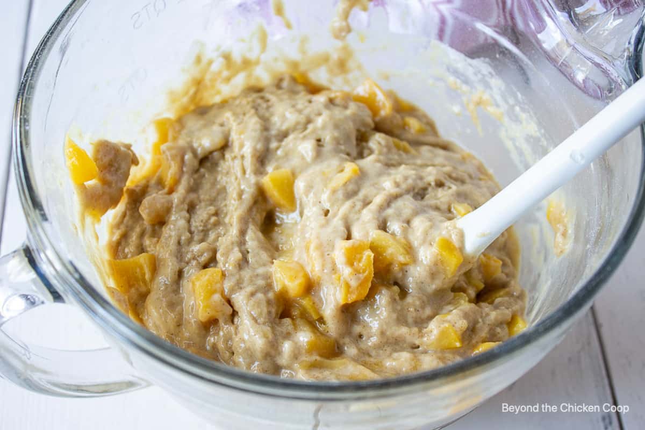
Estimate the physical length of the muffin batter at [305, 234] from the picture. (in cm) Return JSON.
Answer: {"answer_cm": 15.5}
Length of the yellow peach chunk at [354, 269] (longest side) in cm? Return JSON.
Answer: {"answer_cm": 2.0}
